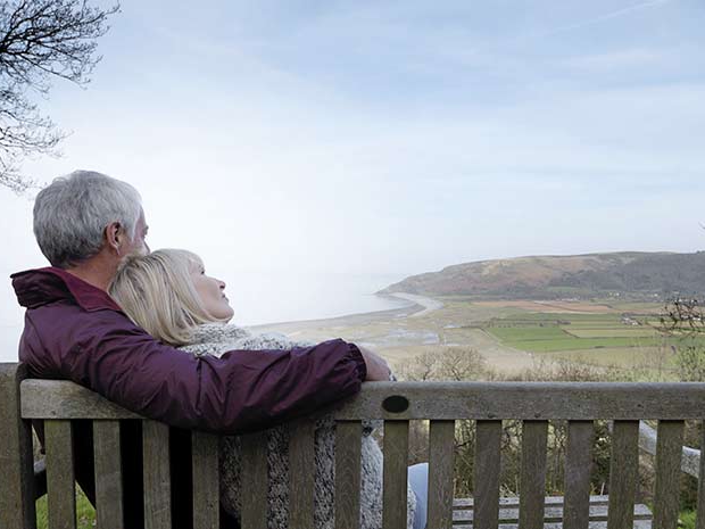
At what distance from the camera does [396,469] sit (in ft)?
4.40

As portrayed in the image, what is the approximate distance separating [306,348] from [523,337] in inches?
296

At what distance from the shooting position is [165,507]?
136 centimetres

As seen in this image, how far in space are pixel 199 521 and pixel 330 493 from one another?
31cm

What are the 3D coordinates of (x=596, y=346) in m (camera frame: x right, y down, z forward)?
(3.09, 1.04, 7.26)

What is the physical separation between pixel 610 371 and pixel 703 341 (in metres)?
1.04

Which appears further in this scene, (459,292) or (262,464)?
(459,292)

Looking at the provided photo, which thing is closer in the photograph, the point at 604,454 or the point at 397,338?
the point at 604,454

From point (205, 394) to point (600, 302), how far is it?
1011cm

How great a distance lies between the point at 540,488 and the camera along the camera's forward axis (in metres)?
1.34

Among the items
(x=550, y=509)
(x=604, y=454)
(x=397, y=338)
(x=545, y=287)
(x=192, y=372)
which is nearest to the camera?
(x=192, y=372)

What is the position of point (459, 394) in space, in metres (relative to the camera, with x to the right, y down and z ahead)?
(0.24, 0.29, 1.31)

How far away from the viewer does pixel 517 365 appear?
6.64 meters

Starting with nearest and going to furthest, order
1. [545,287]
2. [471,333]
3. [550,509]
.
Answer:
1. [550,509]
2. [471,333]
3. [545,287]

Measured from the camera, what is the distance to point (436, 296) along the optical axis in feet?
36.2

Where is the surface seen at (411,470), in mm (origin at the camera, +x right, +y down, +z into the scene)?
(185, 649, 1821)

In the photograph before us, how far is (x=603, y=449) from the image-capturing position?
499cm

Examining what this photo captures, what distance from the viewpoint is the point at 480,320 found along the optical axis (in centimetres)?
949

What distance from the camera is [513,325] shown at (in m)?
9.16

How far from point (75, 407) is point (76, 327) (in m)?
0.19

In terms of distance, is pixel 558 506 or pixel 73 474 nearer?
pixel 73 474

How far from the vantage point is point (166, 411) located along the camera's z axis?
3.93ft

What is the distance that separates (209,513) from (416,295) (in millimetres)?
9853
